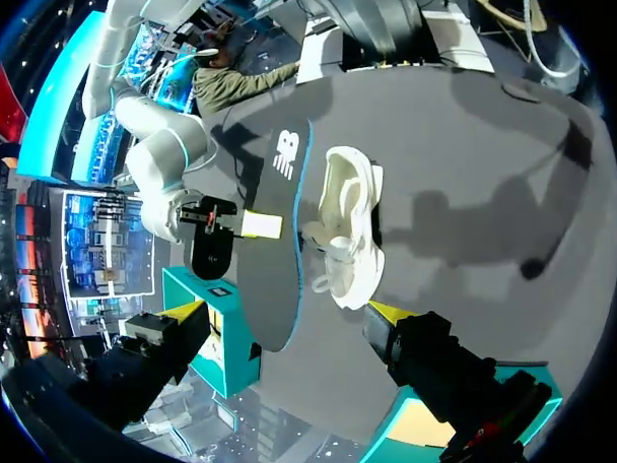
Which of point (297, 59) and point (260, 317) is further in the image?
point (297, 59)

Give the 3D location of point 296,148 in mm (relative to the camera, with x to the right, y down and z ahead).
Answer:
(-11, -85, 210)

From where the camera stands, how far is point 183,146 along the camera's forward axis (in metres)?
0.318

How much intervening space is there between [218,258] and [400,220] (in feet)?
1.043

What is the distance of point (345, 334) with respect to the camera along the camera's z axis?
423 mm

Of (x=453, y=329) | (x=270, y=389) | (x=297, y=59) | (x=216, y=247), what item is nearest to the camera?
(x=216, y=247)

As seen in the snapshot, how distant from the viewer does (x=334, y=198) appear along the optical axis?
0.390 metres

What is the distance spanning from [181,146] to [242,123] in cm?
36.4

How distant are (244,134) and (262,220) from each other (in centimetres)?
52.2

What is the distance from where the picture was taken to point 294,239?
197 millimetres

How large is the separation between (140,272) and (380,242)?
486.3 cm

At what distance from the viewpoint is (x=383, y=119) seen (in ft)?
1.291

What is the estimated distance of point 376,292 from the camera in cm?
39.5

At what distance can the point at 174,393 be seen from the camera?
2.913 metres

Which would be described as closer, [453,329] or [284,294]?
[284,294]

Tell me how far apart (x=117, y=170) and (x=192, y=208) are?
91.80 inches

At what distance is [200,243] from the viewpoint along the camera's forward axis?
0.822ft

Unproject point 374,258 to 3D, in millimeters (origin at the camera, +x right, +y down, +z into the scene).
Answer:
(114, 46, 356)

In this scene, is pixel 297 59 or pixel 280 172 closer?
pixel 280 172

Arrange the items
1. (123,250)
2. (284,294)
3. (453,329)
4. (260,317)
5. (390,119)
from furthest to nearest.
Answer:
(123,250) > (390,119) > (453,329) > (260,317) > (284,294)

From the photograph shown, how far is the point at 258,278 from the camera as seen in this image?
0.228 meters

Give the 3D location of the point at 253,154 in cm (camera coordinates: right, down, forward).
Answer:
(-15.9, -22.3, 58.3)

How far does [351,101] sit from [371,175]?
22.0 cm
